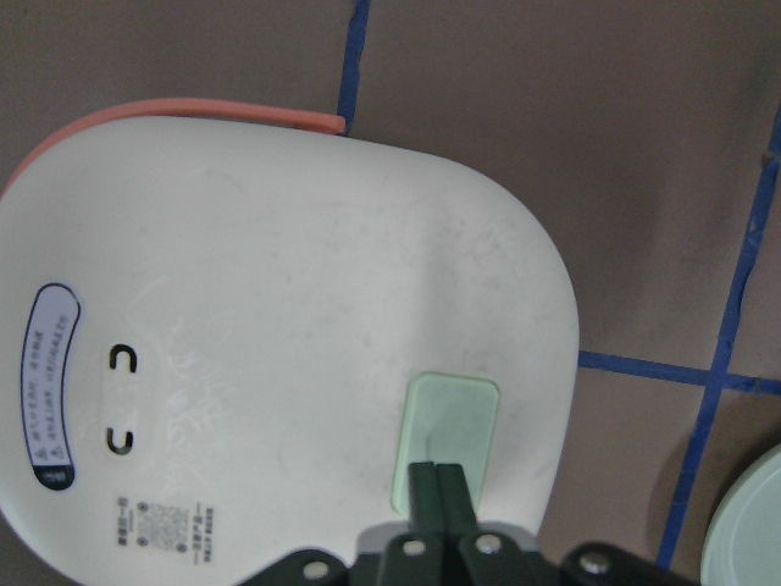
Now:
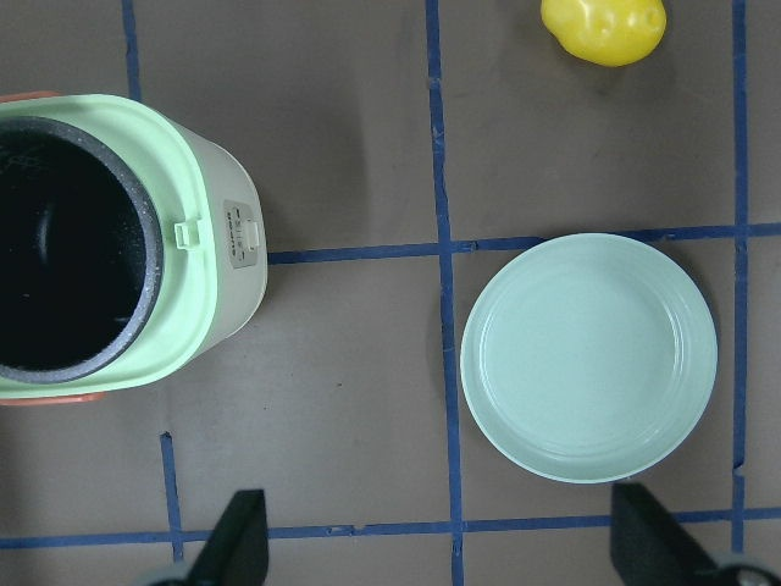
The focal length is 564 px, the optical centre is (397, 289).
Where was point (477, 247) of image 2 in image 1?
[758, 388]
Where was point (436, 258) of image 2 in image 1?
[700, 389]
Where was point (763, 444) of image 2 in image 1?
out of view
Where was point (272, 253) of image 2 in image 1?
hidden
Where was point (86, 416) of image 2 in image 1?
hidden
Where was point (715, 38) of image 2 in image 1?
out of view
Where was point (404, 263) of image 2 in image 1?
[657, 386]
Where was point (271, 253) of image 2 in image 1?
hidden
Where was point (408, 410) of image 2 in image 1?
hidden
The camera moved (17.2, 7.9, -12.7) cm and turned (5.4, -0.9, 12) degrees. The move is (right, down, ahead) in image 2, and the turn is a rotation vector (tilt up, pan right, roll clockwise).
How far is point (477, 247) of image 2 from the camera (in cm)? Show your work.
Match in image 1: (758, 388)
Lens distortion: small
Without the rotation = (758, 388) rotated by (-5.4, 0.9, -12) degrees = (795, 364)
Shift in x = 795 - 477 = 318 px
Pixels from centre = 795 - 397 = 398 px
Depth = (focal length * move right - pixels from centre * move ahead) / shift = (564 * 17.2 - 398 * (-12.7)) / 318 = (9700.8 - (-5054.6)) / 318 = 14755.4 / 318 = 46.4 cm
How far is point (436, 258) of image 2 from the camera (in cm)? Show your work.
Match in image 1: (700, 389)
Lens distortion: small
Without the rotation = (700, 389) rotated by (-5.4, 0.9, -12) degrees = (737, 377)
Shift in x = 737 - 436 = 301 px
Pixels from centre = 737 - 397 = 340 px
Depth = (focal length * move right - pixels from centre * move ahead) / shift = (564 * 17.2 - 340 * (-12.7)) / 301 = (9700.8 - (-4318)) / 301 = 14018.8 / 301 = 46.6 cm
